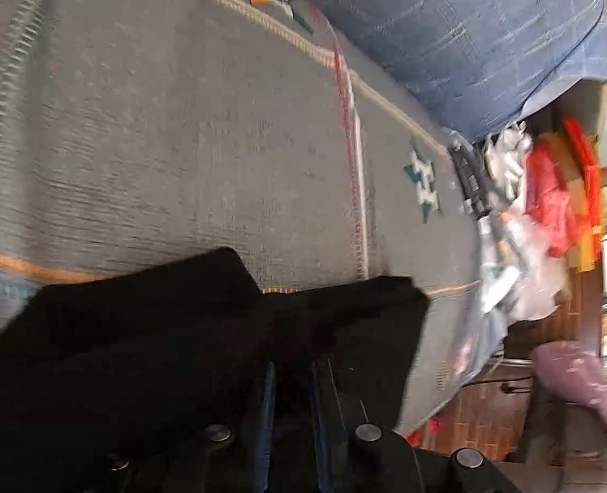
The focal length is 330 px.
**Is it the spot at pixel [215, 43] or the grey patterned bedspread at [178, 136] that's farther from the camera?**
spot at pixel [215, 43]

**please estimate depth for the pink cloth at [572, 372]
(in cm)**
55

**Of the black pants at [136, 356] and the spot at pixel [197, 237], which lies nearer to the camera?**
black pants at [136, 356]

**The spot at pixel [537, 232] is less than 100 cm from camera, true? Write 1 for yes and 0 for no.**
1

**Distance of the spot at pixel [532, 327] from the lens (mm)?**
979

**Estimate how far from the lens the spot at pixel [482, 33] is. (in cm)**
32

